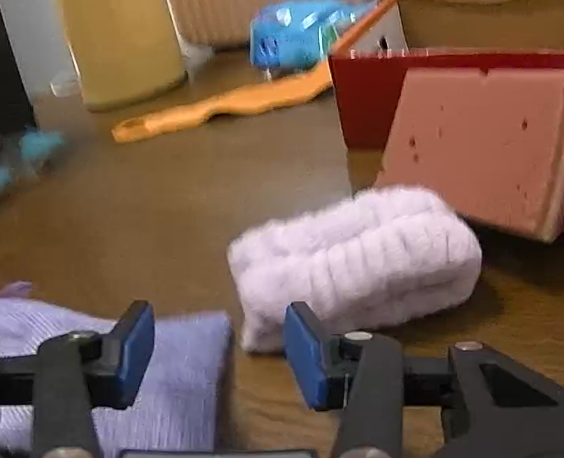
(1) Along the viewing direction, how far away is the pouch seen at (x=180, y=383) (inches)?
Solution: I'd estimate 7.3 inches.
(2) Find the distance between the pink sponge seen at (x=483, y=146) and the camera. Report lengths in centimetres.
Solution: The camera is 21.3 centimetres from the pink sponge seen at (x=483, y=146).
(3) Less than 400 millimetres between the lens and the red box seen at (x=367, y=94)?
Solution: Yes
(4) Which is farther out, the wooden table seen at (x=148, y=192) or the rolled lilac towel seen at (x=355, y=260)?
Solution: That would be the wooden table.
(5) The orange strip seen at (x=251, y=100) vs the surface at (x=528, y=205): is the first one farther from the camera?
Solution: Yes
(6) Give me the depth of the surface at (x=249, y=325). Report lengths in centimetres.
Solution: Approximately 20.1 centimetres.
